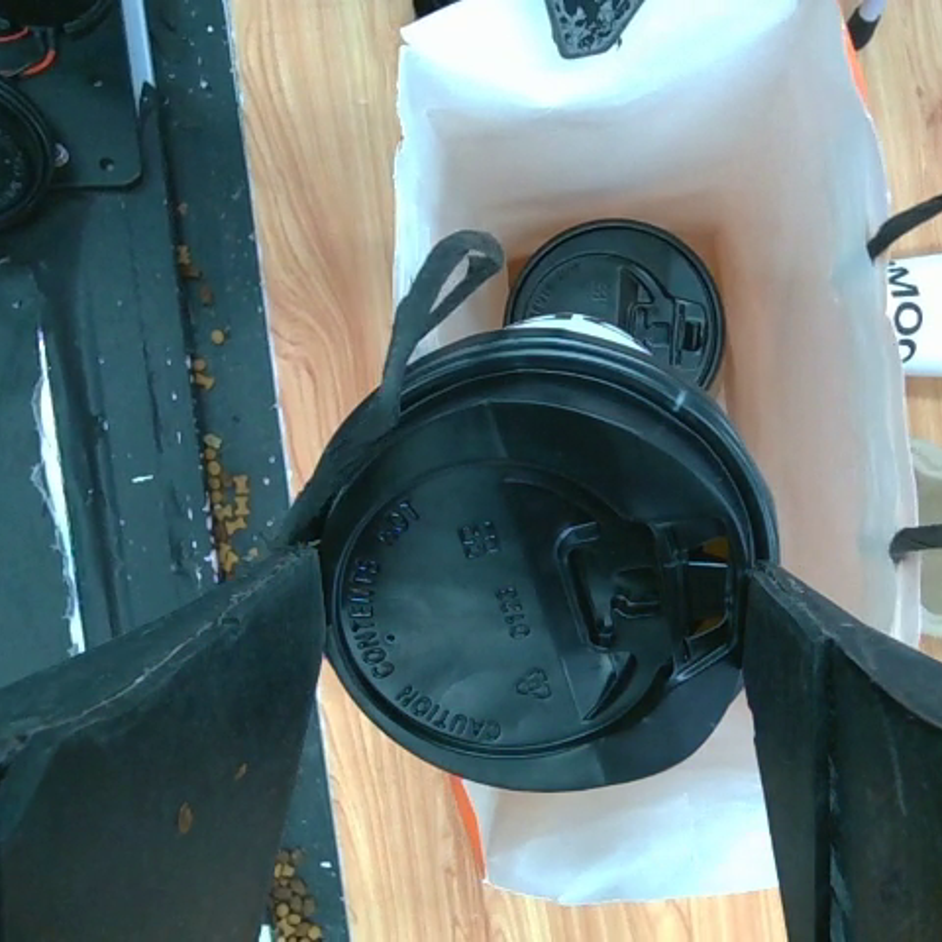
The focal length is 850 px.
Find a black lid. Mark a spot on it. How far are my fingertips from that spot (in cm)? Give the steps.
Where the fingertips would meet: at (530, 568), depth ≈ 14.9 cm
Black lid: at (552, 521), depth ≈ 13.8 cm
Ahead = object depth − fingertip depth = 13.8 − 14.9 = -1.1 cm
Right of the fingertips ≈ 0.4 cm
Down from the fingertips ≈ -0.9 cm
Distance = √(ahead² + right² + down²) = √((-1.1)² + 0.4² + (-0.9)²) = 1.5 cm
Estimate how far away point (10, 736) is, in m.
0.068
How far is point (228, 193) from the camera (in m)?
0.434
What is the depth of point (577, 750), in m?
0.146
